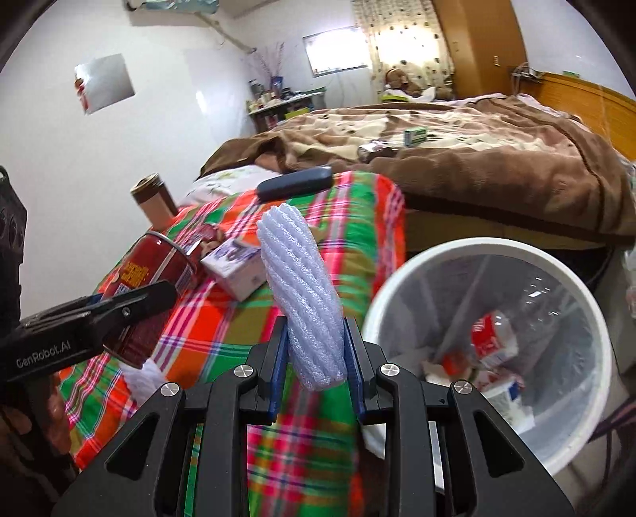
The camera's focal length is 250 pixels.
1. Across, is the white foam sleeve at pixel (303,291) bigger than 10 mm?
yes
2. Let me know the depth of the white bin. Answer in a sentence.
The white bin sits about 238 mm away.
3. Kindly provide the distance between the white foam sleeve at pixel (303,291) and the white bin at pixel (458,280). Answer in a sentence.
That's roughly 208 mm.
